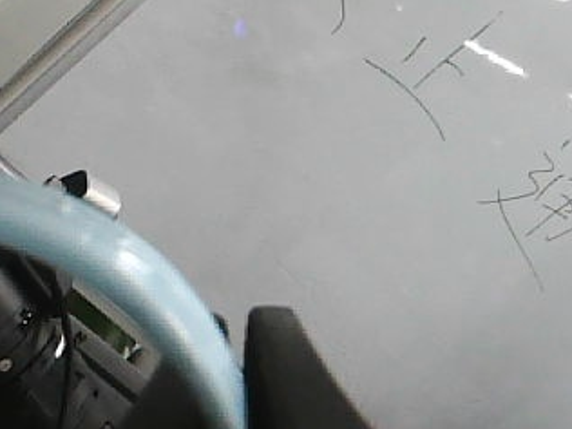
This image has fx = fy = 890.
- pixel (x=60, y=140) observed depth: 1.107 meters
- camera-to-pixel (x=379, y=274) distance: 1.282 meters
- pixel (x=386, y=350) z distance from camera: 1.332 meters
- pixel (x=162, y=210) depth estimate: 1.174 meters
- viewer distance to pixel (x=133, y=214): 1.166 meters
